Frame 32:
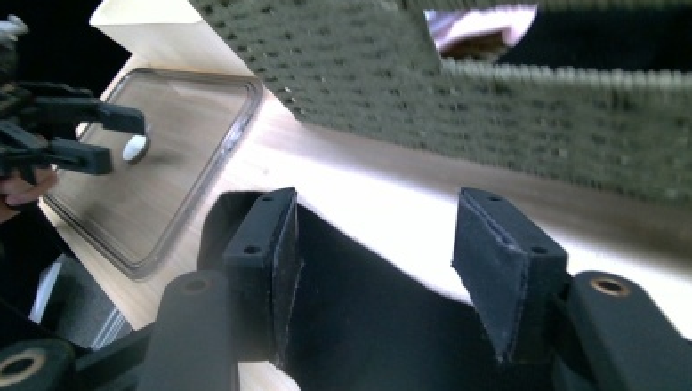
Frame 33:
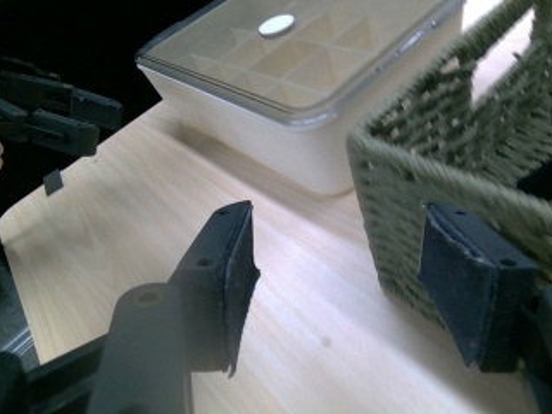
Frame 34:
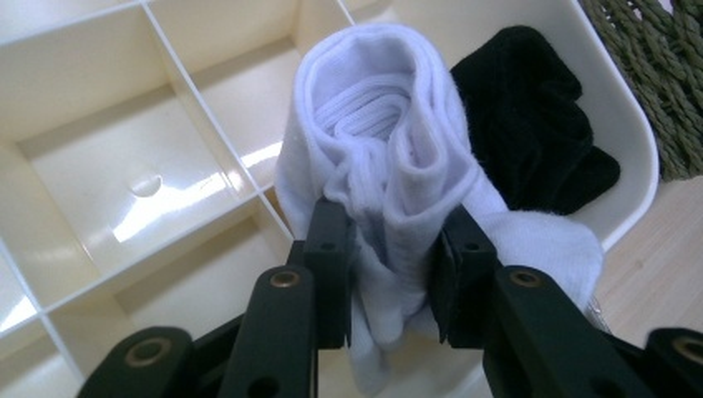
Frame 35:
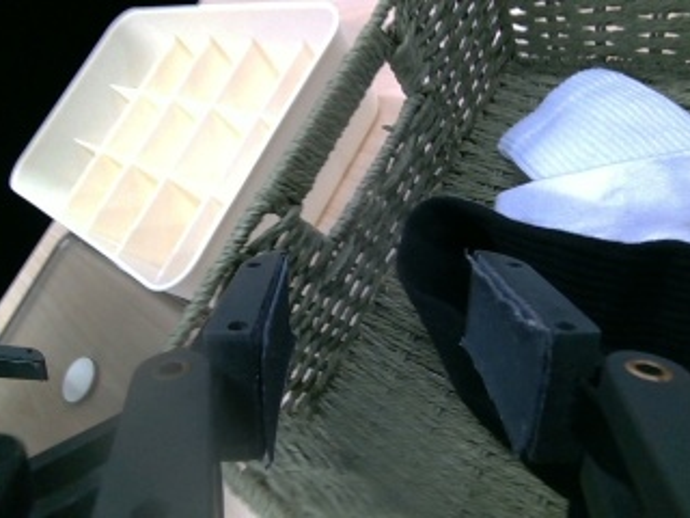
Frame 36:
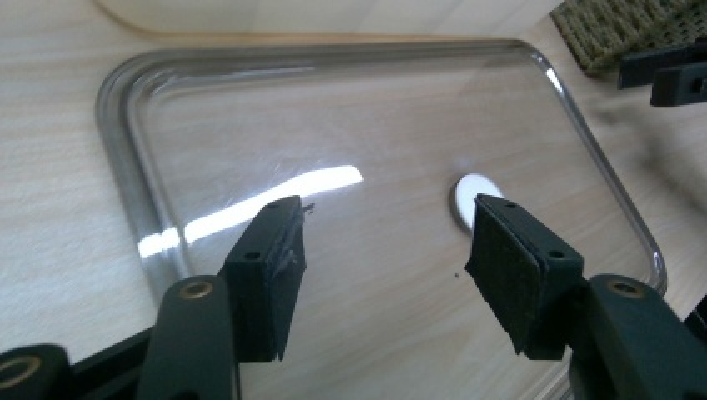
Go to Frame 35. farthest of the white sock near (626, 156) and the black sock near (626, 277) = The white sock.
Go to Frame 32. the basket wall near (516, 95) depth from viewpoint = 15 centimeters.
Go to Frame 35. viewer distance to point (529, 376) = 7 centimeters.
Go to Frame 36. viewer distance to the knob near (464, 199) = 18 centimeters.
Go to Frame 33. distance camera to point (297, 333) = 23 centimeters.
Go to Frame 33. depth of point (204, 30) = 46 centimeters.
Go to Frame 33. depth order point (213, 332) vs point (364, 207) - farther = Point (364, 207).
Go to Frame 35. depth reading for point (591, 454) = 7 centimeters.
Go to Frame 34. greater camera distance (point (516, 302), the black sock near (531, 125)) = The black sock near (531, 125).
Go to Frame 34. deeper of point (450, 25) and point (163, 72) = Point (450, 25).
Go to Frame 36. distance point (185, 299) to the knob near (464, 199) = 15 centimeters.
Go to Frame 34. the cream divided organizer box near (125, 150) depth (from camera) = 14 centimeters.
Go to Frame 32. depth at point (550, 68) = 21 centimeters.
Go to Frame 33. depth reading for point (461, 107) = 19 centimeters.
